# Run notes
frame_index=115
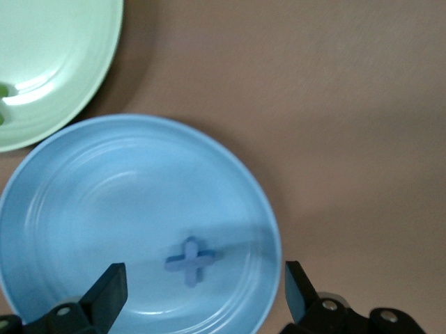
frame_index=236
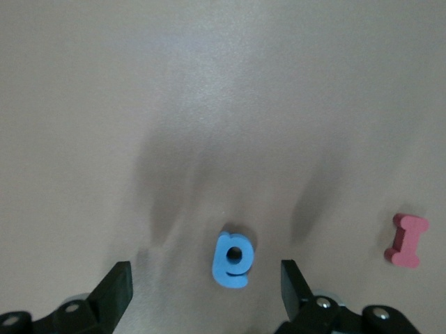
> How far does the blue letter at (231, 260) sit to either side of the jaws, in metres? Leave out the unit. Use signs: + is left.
-0.015
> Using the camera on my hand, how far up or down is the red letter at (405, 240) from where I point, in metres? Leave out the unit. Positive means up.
0.016
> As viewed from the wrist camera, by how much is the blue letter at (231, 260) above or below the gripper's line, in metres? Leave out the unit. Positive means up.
0.001
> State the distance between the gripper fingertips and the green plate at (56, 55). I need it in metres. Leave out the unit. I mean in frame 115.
0.174
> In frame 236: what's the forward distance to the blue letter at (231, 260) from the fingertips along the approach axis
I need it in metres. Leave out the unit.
0.006
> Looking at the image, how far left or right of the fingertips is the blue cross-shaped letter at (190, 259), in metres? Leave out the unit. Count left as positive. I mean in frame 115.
0.013
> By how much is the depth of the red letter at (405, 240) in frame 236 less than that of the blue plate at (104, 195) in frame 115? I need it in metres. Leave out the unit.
0.034
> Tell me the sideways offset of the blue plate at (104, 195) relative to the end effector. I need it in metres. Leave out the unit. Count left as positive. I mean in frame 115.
0.076
